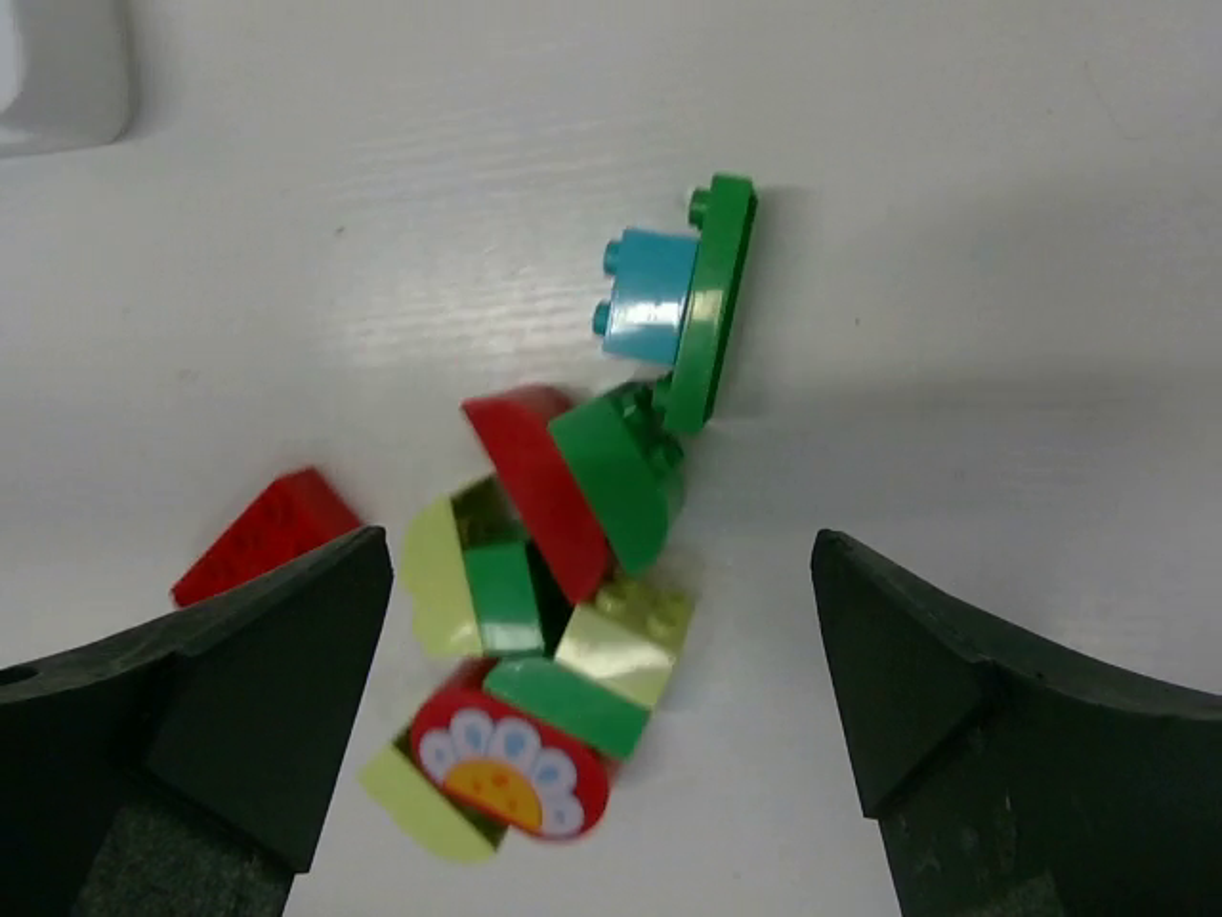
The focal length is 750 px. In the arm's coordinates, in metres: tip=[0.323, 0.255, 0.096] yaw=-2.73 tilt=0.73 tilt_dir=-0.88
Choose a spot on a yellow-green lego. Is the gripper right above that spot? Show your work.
Yellow-green lego: pixel (625, 635)
Going straight down, the gripper lands at: (651, 496)
Gap right in the picture ≈ -0.007 m
Gap up in the picture ≈ -0.039 m
Picture right, in the arm's axes = (cos(yaw), sin(yaw)) = (cos(-2.73), sin(-2.73)) = (-0.916, -0.400)
Picture up, in the arm's axes = (-sin(yaw), cos(yaw)) = (0.400, -0.916)
Move = gap right × picture right + gap up × picture up = -0.007 × (-0.916, -0.400) + (-0.039) × (0.400, -0.916) = (-0.009, 0.039) m
Target = tip + move = (0.323, 0.255) + (-0.009, 0.039) = (0.314, 0.294) m
Length of the move = √((-0.009)² + 0.039²) = 0.040 m
Lined up (within 0.02 m)? 0.040 ≥ 0.02, so no
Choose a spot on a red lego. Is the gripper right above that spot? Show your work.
Red lego: pixel (510, 419)
Going straight down, the gripper lands at: (651, 496)
Gap right in the picture ≈ -0.038 m
Gap up in the picture ≈ 0.020 m
Picture right, in the arm's axes = (cos(yaw), sin(yaw)) = (cos(-2.73), sin(-2.73)) = (-0.916, -0.400)
Picture up, in the arm's axes = (-sin(yaw), cos(yaw)) = (0.400, -0.916)
Move = gap right × picture right + gap up × picture up = -0.038 × (-0.916, -0.400) + 0.020 × (0.400, -0.916) = (0.043, -0.003) m
Target = tip + move = (0.323, 0.255) + (0.043, -0.003) = (0.366, 0.252) m
Length of the move = √(0.043² + (-0.003)²) = 0.043 m
Lined up (within 0.02 m)? 0.043 ≥ 0.02, so no
